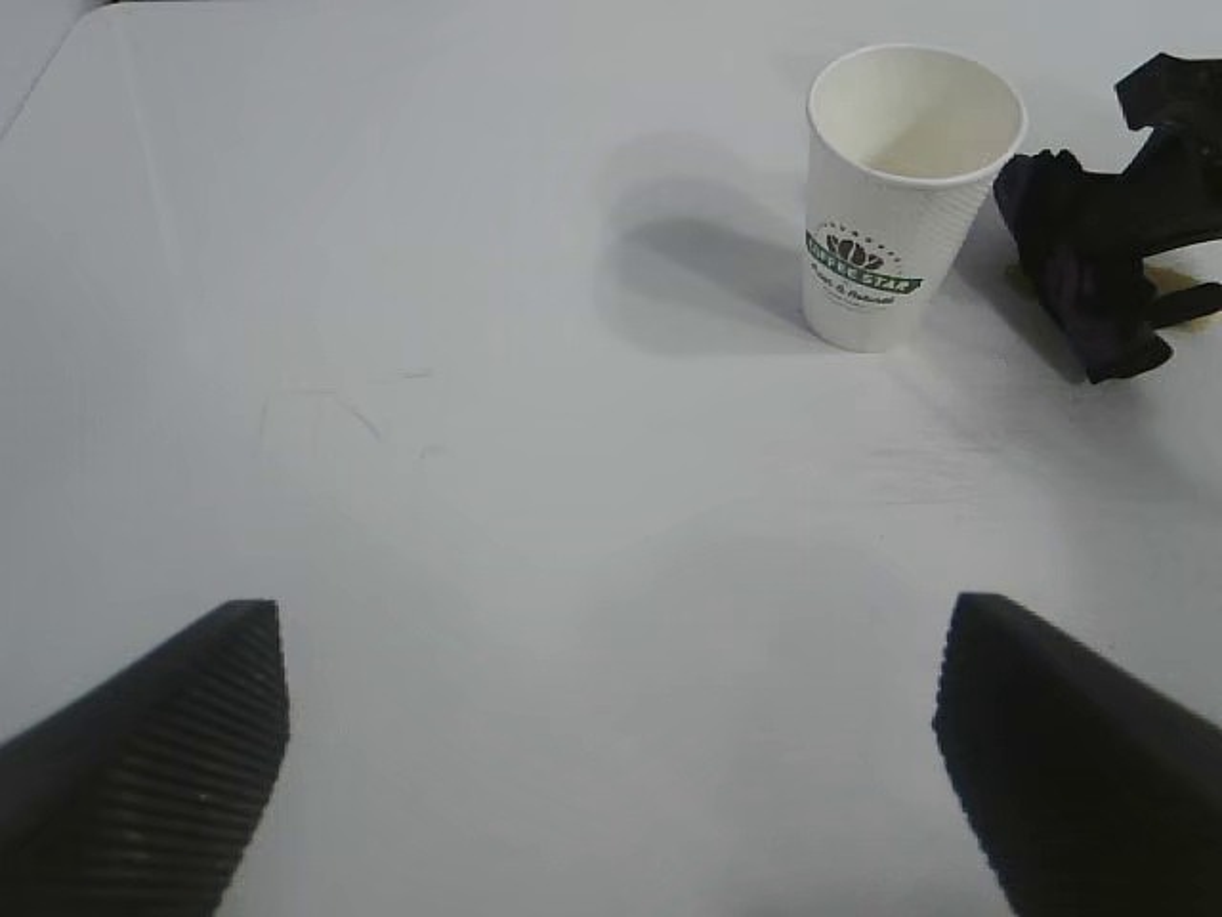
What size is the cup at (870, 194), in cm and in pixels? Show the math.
Actual size ≈ 12.9 cm
Edge pixels: (804, 312), (950, 52)
Size in pixels = √((950 − 804)² + (312 − 52)²) = 298 px
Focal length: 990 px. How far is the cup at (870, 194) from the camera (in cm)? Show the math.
Depth = focal length × actual size / size in pixels = 990 × 12.9 / 298 = 42.9 cm
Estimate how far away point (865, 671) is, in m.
0.390
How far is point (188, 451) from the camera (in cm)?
45.7
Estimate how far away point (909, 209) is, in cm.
38.1
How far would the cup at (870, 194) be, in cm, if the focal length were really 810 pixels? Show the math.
Depth = focal length × actual size / size in pixels = 810 × 12.9 / 298 = 35.1 cm
